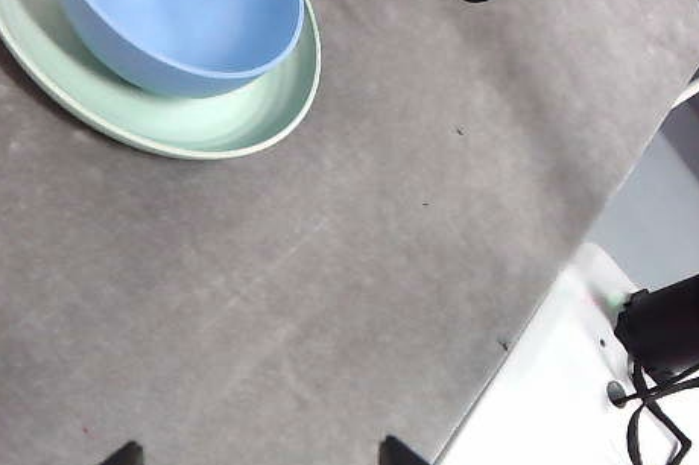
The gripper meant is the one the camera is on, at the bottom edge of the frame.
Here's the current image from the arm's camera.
<question>does the bowl located at (175, 6) fall within 33 inches of gripper tips</question>
<answer>Yes</answer>
